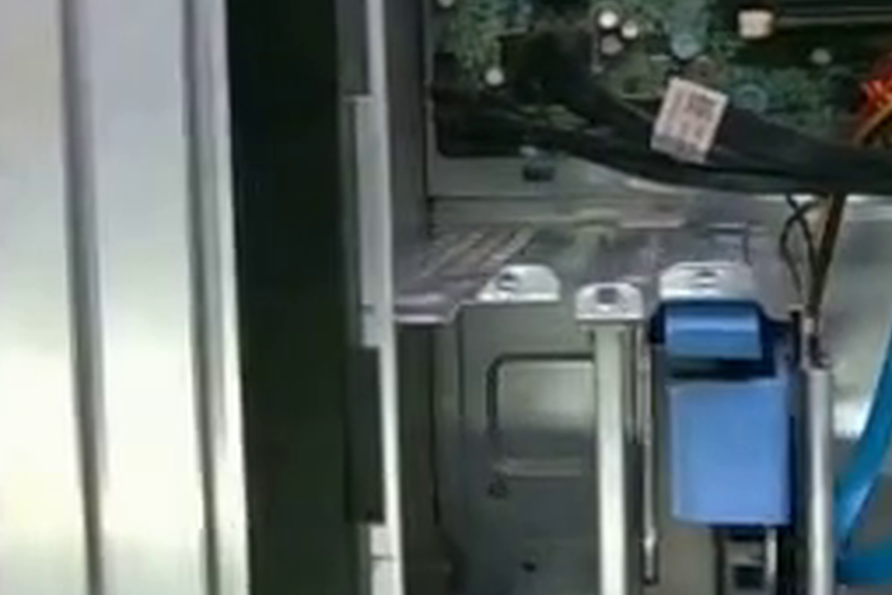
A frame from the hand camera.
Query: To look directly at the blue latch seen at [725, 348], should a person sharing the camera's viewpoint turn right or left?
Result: right
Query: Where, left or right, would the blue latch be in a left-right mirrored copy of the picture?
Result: left
